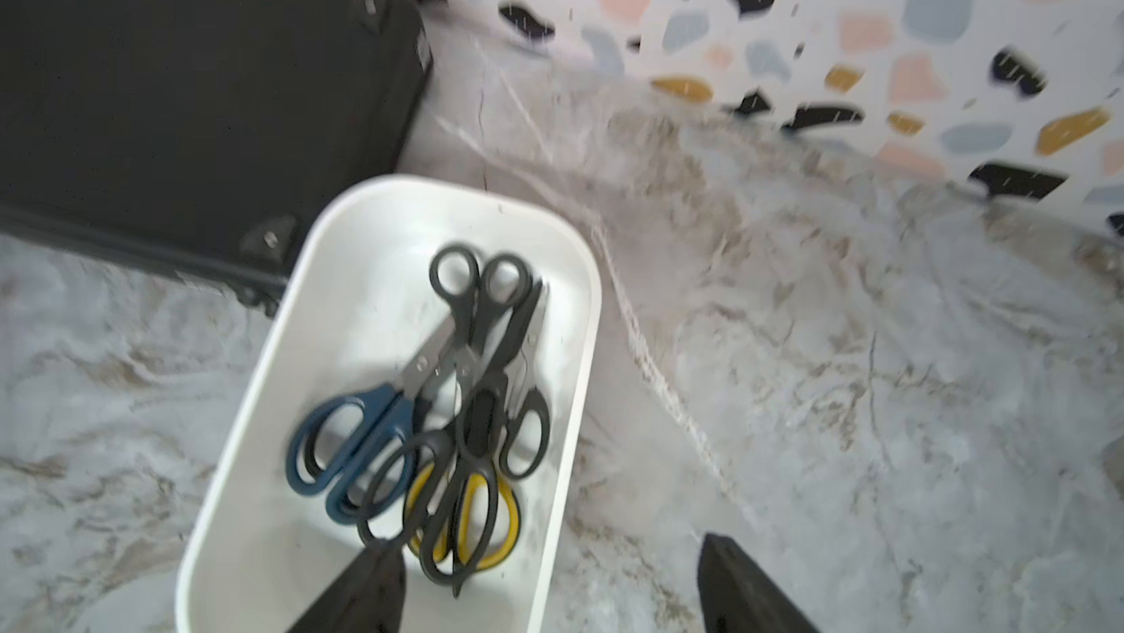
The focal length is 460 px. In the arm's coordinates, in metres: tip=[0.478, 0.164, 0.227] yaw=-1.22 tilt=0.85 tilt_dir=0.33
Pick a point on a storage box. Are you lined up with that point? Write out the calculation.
Storage box: pixel (244, 531)
Where the gripper would land, going straight down: (548, 528)
Gap right in the picture ≈ -0.158 m
Gap up in the picture ≈ -0.005 m
Picture right, in the arm's axes = (cos(yaw), sin(yaw)) = (cos(-1.22), sin(-1.22)) = (0.344, -0.939)
Picture up, in the arm's axes = (-sin(yaw), cos(yaw)) = (0.939, 0.344)
Move = gap right × picture right + gap up × picture up = -0.158 × (0.344, -0.939) + (-0.005) × (0.939, 0.344) = (-0.059, 0.147) m
Target = tip + move = (0.478, 0.164) + (-0.059, 0.147) = (0.419, 0.311) m
Distance to move = √((-0.059)² + 0.147²) = 0.158 m
Lined up (within 0.02 m)? 0.158 ≥ 0.02, so no
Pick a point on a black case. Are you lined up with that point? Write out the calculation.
Black case: pixel (159, 88)
Where the gripper would land, going straight down: (548, 528)
Gap right in the picture ≈ -0.243 m
Gap up in the picture ≈ 0.226 m
Picture right, in the arm's axes = (cos(yaw), sin(yaw)) = (cos(-1.22), sin(-1.22)) = (0.344, -0.939)
Picture up, in the arm's axes = (-sin(yaw), cos(yaw)) = (0.939, 0.344)
Move = gap right × picture right + gap up × picture up = -0.243 × (0.344, -0.939) + 0.226 × (0.939, 0.344) = (0.129, 0.306) m
Target = tip + move = (0.478, 0.164) + (0.129, 0.306) = (0.607, 0.470) m
Distance to move = √(0.129² + 0.306²) = 0.332 m
Lined up (within 0.02 m)? 0.332 ≥ 0.02, so no
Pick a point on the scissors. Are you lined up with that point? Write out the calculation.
Scissors: pixel (439, 444)
Where the gripper would land, going straight down: (548, 528)
Gap right in the picture ≈ -0.063 m
Gap up in the picture ≈ 0.039 m
Picture right, in the arm's axes = (cos(yaw), sin(yaw)) = (cos(-1.22), sin(-1.22)) = (0.344, -0.939)
Picture up, in the arm's axes = (-sin(yaw), cos(yaw)) = (0.939, 0.344)
Move = gap right × picture right + gap up × picture up = -0.063 × (0.344, -0.939) + 0.039 × (0.939, 0.344) = (0.015, 0.073) m
Target = tip + move = (0.478, 0.164) + (0.015, 0.073) = (0.493, 0.237) m
Distance to move = √(0.015² + 0.073²) = 0.075 m
Lined up (within 0.02 m)? 0.075 ≥ 0.02, so no
